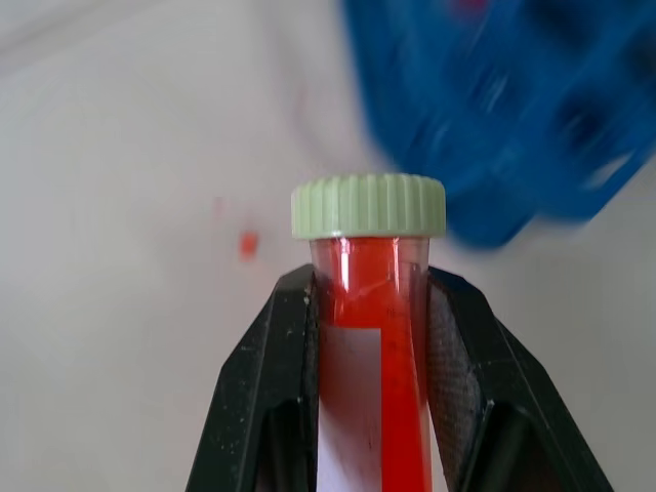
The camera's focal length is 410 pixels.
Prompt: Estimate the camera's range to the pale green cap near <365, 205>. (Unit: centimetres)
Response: approx. 8 cm

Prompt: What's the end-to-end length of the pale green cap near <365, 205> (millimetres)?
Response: approx. 33 mm

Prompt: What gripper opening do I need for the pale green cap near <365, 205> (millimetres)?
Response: approx. 12 mm

